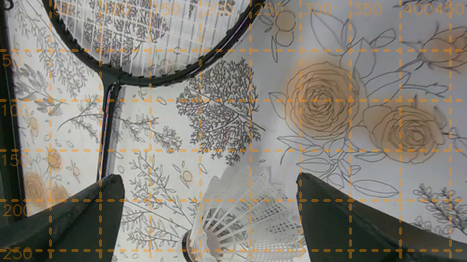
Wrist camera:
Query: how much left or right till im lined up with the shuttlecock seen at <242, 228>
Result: Right: 2.0 centimetres.
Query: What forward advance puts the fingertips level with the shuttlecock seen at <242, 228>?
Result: 1.5 centimetres.
